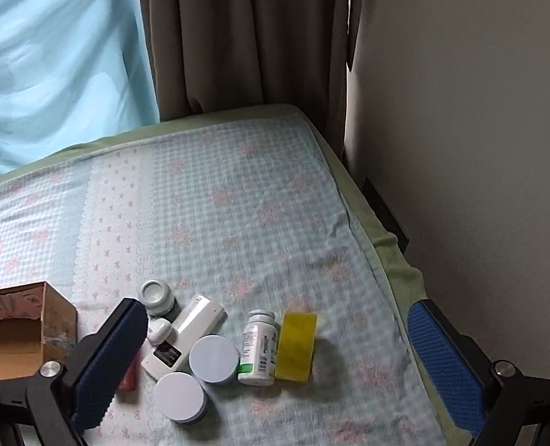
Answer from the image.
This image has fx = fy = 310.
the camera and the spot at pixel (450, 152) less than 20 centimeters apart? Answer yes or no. no
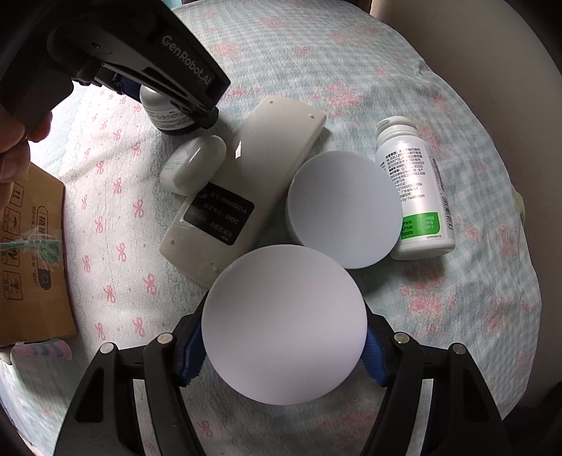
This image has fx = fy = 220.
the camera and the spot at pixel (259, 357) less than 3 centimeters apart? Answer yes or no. no
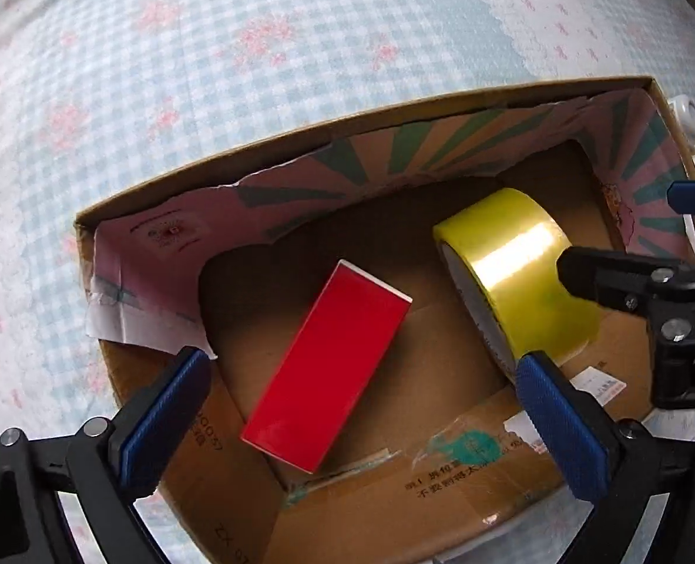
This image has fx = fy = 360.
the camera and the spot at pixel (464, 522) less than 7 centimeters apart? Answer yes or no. no
